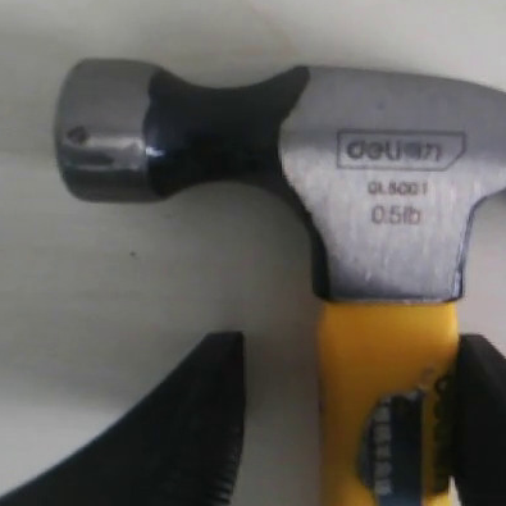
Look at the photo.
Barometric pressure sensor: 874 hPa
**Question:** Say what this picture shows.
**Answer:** A claw hammer with a yellow handle lies on a pale surface, with the gripper's dark fingers at the bottom of the view.

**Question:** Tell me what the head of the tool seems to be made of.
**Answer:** It seems to be made of metal, probably steel.

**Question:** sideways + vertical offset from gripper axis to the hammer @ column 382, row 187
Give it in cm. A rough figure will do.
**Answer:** right by 0 centimetres and up by 4 centimetres

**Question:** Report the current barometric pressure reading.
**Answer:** The barometric pressure reading is 874 hPa.

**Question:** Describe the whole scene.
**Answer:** A hammer with a grey and black head and a yellow handle rests on a plain, pale surface. Its head runs across the upper part of the view and is partly cut off at the right edge. Two dark gripper fingers reach in from below, one to the left of the handle and one against its right side.

